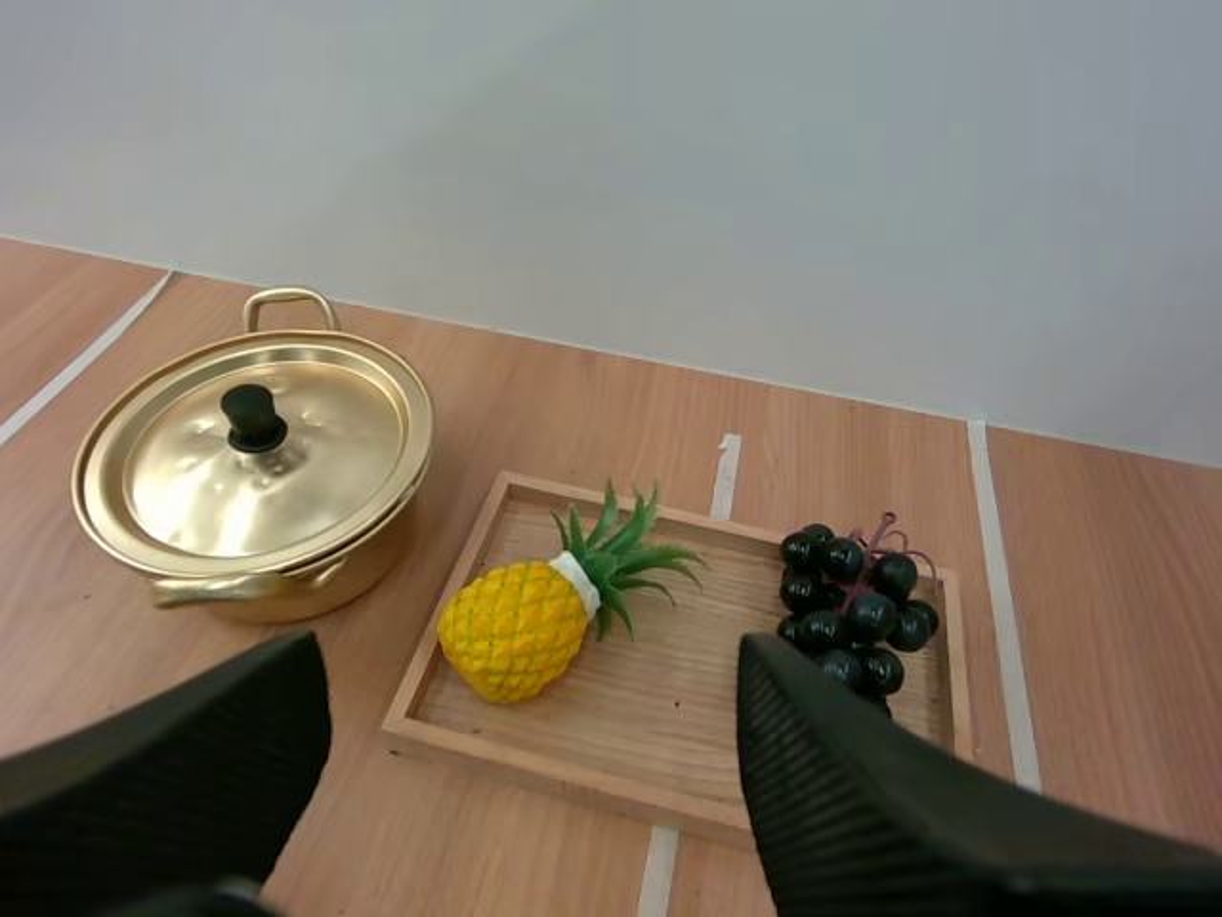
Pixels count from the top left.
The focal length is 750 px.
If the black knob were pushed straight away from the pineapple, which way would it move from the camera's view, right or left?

Left.

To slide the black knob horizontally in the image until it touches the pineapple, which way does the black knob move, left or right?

Right.

